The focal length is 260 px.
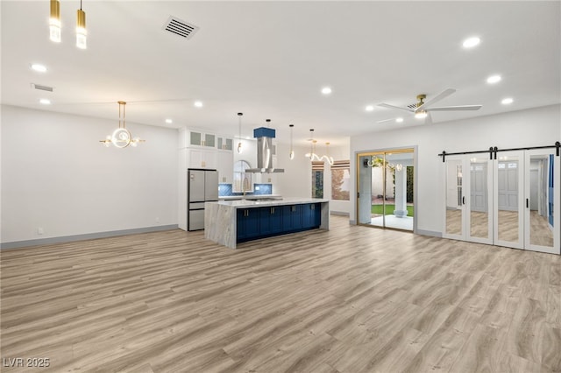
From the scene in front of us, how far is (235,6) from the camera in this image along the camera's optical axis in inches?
95.3

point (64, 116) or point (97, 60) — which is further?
point (64, 116)

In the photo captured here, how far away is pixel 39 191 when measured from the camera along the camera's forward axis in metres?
5.89

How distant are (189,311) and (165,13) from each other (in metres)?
3.13

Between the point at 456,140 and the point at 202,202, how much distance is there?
726cm

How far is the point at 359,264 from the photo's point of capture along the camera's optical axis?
4480mm

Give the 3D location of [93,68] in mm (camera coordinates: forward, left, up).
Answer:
(3744, 2740, 1726)

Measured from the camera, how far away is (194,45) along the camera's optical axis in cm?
310

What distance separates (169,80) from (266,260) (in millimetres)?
3503

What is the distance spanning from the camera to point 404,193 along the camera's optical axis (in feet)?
30.1

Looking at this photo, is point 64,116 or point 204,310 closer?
point 204,310

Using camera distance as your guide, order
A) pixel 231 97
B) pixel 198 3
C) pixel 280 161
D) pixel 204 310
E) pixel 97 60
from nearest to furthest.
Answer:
pixel 198 3 → pixel 204 310 → pixel 97 60 → pixel 231 97 → pixel 280 161

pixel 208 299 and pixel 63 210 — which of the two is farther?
pixel 63 210

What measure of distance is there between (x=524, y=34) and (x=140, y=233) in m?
8.52

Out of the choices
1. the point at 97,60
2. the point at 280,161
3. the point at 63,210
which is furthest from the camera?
the point at 280,161

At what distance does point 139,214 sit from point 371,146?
7361 mm

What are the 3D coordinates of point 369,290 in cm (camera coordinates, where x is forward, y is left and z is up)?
(344, -120, -140)

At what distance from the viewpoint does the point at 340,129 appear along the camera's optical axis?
7.84 m

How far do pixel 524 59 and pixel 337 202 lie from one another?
27.4ft

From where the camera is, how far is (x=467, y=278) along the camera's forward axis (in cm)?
386

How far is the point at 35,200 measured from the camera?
584 centimetres

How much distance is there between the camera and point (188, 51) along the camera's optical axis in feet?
10.7

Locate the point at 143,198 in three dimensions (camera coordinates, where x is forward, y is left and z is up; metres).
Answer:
(7.34, 3.94, -0.34)
